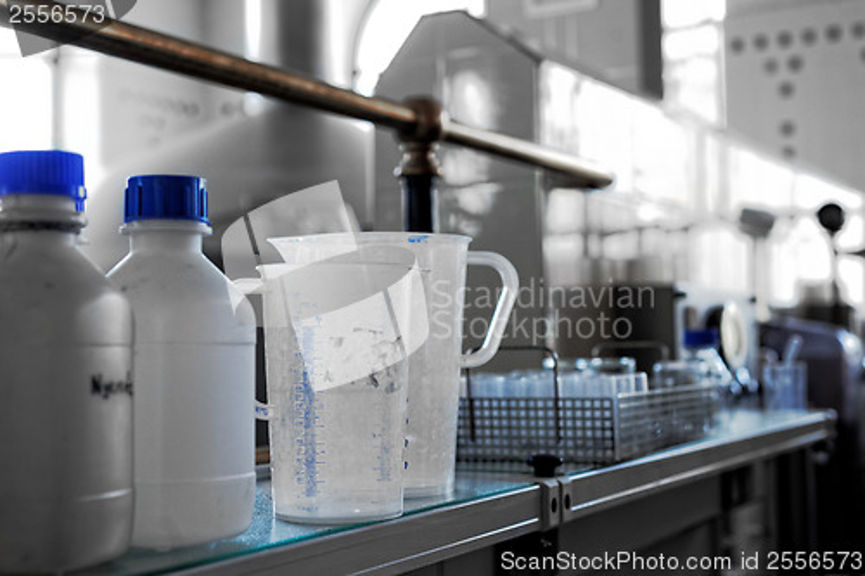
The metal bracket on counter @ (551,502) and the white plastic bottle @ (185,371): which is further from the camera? The metal bracket on counter is deeper.
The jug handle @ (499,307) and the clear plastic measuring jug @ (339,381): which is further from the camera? The jug handle is deeper.
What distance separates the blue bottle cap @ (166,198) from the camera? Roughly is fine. 90 cm from the camera.
